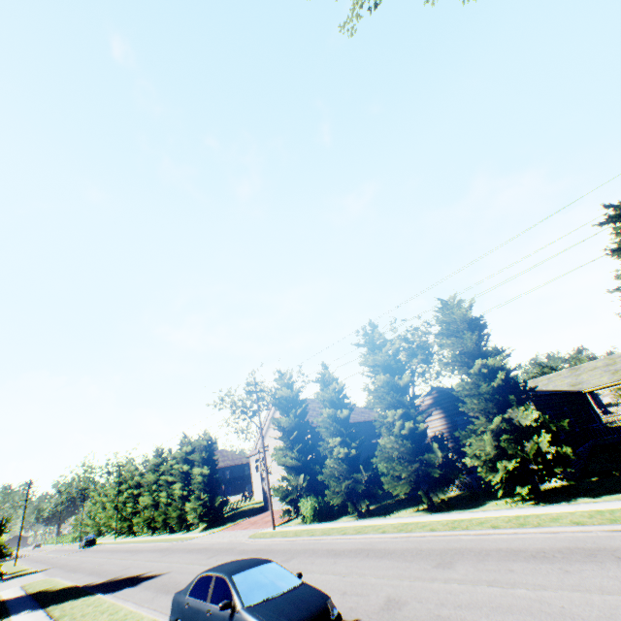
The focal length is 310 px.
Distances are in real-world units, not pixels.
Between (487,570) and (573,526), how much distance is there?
3.77m

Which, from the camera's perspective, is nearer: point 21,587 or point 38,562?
point 21,587

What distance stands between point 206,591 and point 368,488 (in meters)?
15.7

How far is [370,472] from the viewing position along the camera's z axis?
20844mm

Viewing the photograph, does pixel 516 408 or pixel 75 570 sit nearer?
pixel 516 408

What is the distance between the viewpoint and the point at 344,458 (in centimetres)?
2181

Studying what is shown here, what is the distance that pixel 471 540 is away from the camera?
11078mm

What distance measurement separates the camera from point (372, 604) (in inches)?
316

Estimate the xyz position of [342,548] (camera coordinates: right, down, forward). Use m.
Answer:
(1.43, 10.78, 14.05)

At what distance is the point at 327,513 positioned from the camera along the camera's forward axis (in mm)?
22750

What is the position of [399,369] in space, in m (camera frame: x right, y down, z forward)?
(5.82, 3.85, 20.36)

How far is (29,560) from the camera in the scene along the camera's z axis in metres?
54.7

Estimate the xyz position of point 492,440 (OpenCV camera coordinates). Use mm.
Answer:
(8835, 6290, 15078)

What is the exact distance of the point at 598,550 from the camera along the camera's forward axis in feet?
26.4

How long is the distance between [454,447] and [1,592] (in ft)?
118

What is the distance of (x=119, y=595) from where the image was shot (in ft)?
49.8

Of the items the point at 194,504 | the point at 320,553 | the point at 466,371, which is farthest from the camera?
the point at 194,504

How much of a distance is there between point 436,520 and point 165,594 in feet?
41.0

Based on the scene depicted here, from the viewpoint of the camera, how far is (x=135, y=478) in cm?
5506

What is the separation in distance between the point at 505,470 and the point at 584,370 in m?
18.8

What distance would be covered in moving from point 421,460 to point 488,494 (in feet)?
14.0

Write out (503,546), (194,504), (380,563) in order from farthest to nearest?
(194,504) → (380,563) → (503,546)

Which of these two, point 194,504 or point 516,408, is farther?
point 194,504
